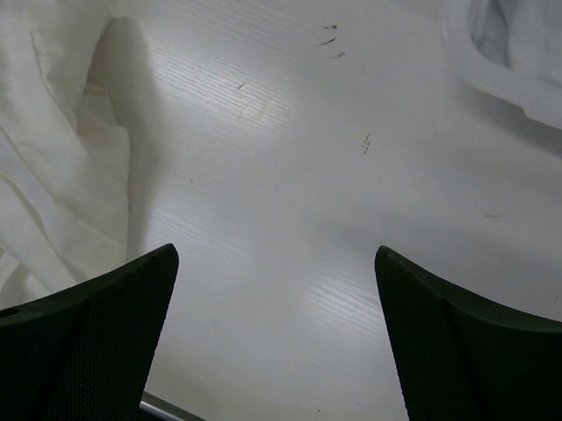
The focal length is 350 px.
Of the surface at x=329, y=358 and the surface at x=25, y=228, the one farther from the camera is the surface at x=329, y=358.
The scene depth at the surface at x=338, y=353 is 33.2 cm.
From where the picture was taken, the surface at x=292, y=18 is about 28.0 cm away.
